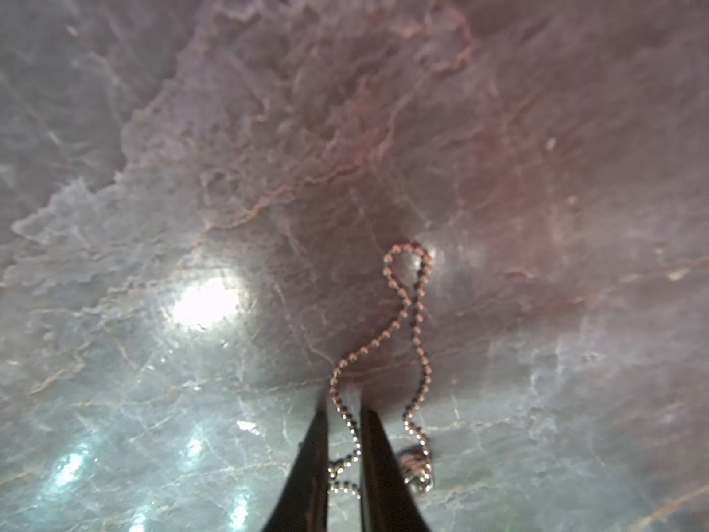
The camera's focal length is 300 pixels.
what is distance of the spot at pixel column 49, row 389 to the camera
No need to be exact.
=> 3 inches
Taking the spot at pixel column 242, row 261 as the reference, how far behind it is the spot at pixel column 187, row 421 in depth? No need to be exact.
=> 1 inch
Can the camera see the gray table right now? True or false?
=> true
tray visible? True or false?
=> false
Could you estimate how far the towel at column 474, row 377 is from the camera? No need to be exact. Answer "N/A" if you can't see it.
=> N/A
